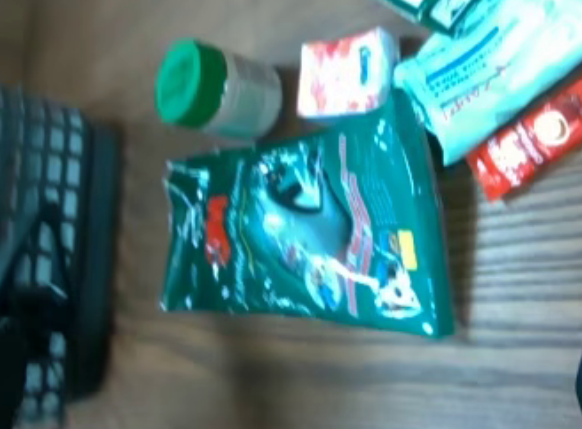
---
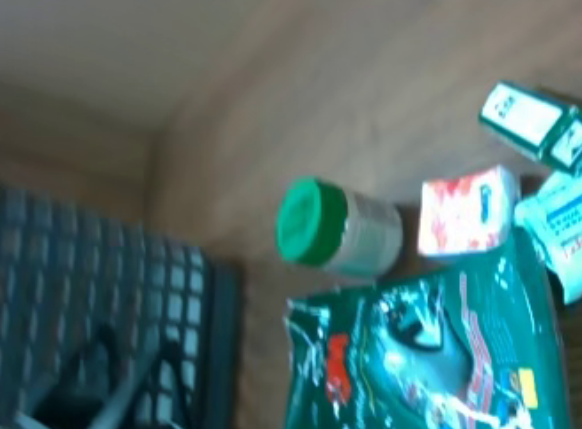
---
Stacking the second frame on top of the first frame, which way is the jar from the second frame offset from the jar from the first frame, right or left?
Right
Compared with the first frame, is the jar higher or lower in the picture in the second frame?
Lower
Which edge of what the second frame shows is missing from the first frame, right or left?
Left
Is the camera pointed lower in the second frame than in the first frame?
No
